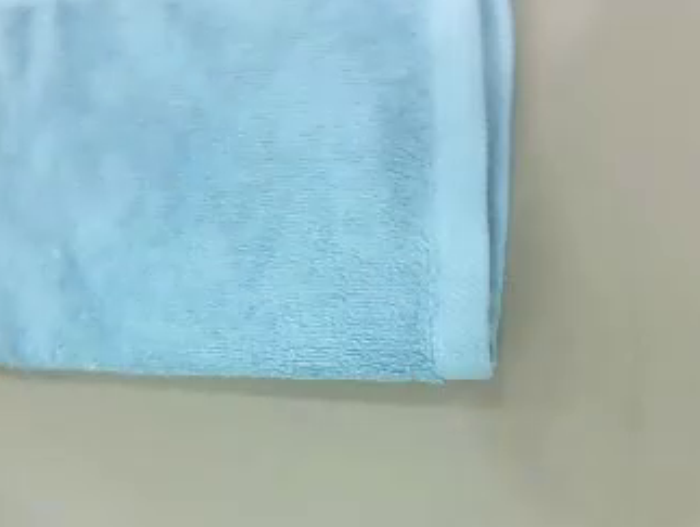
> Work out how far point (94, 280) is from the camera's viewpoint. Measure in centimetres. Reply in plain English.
Measured from the camera, point (94, 280) is 31.5 centimetres away.
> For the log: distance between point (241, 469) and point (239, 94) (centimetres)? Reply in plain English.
Point (239, 94) lies at a distance from point (241, 469) of about 15.1 centimetres.
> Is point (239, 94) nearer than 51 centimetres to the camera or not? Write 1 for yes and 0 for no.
1
